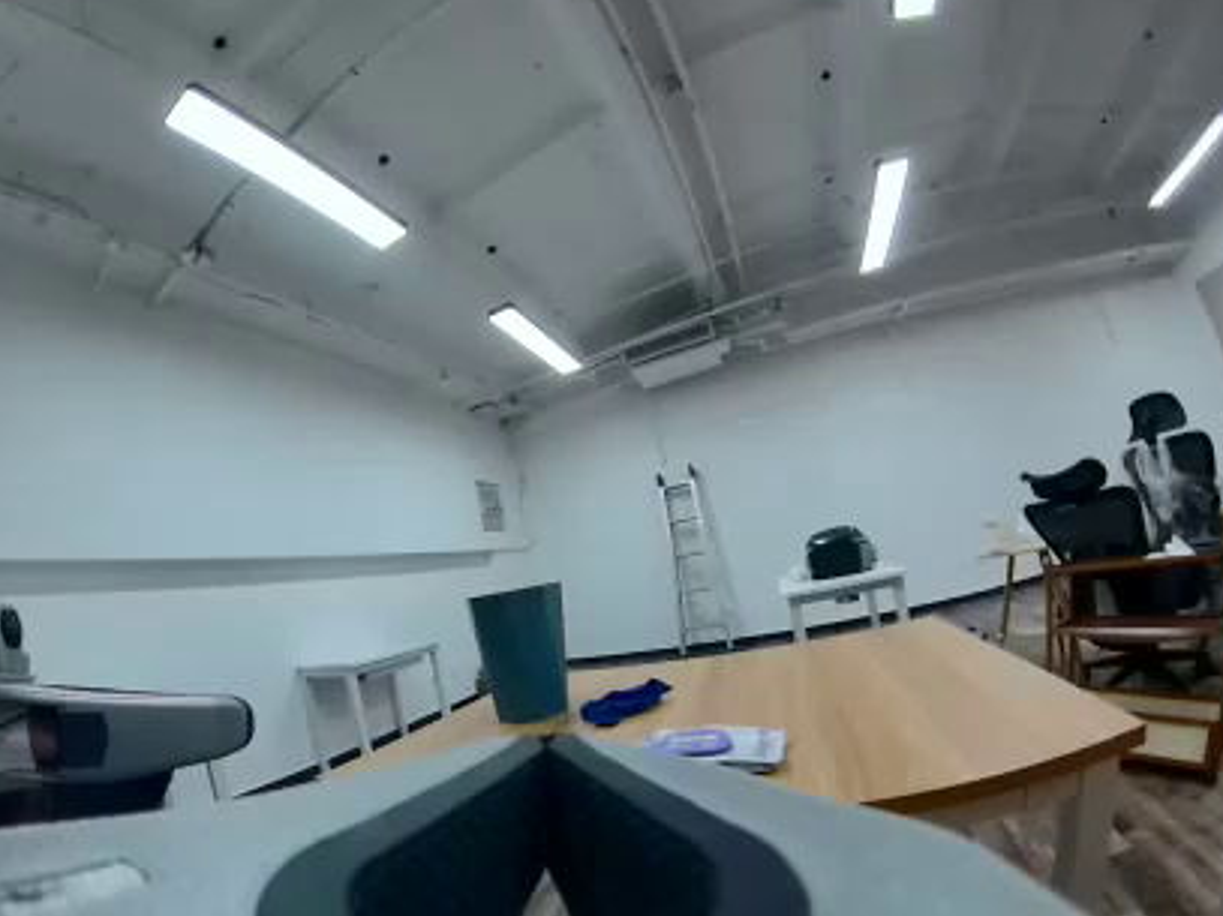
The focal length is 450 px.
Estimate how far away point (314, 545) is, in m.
2.842
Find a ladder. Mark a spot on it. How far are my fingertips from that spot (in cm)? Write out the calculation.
Where the fingertips would meet: pixel (524, 723), depth ~ 10.7 cm
Ladder: pixel (698, 569), depth ~ 426.9 cm
Forward = object depth - fingertip depth = 426.9 - 10.7 = 416.2 cm
Right of the fingertips ~ 142.0 cm
Down from the fingertips ~ 52.3 cm
Distance = sqrt(forward**2 + right**2 + down**2) = sqrt(416.2**2 + 142.0**2 + 52.3**2) = 442.9 cm
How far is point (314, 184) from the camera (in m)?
1.588
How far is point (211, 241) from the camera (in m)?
2.082
